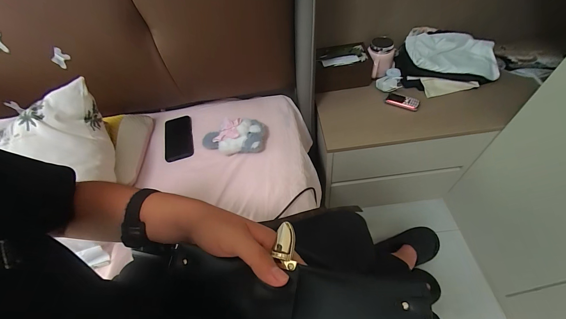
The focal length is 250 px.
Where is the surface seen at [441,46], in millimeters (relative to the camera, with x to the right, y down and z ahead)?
(544, -386, 856)

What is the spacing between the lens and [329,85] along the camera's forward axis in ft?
2.93

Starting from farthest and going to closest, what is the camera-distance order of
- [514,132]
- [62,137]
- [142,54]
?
1. [514,132]
2. [142,54]
3. [62,137]

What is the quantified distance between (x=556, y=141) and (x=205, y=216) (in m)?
0.93

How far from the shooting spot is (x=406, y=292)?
0.656 ft

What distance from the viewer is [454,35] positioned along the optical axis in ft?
2.83

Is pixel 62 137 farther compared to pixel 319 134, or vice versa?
pixel 319 134

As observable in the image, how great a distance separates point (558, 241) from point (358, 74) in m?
0.79

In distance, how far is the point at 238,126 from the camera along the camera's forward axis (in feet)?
2.19

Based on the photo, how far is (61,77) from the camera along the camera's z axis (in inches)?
25.26

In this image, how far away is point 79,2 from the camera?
50.2 cm

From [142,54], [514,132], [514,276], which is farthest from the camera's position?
[514,276]

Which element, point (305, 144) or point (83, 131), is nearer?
point (83, 131)

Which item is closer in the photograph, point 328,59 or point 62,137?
point 62,137

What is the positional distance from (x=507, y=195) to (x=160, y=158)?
110.3 cm

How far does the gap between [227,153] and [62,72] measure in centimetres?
45.6

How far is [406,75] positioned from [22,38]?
104.3 centimetres

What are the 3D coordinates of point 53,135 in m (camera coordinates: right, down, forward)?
(-0.466, -0.050, 0.507)

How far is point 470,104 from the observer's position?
31.09 inches

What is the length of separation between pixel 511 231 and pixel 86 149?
4.099 ft

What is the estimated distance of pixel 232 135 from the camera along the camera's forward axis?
2.165 feet

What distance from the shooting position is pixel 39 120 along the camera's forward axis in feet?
1.66

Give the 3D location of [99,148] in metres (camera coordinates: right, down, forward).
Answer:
(-0.406, -0.024, 0.553)
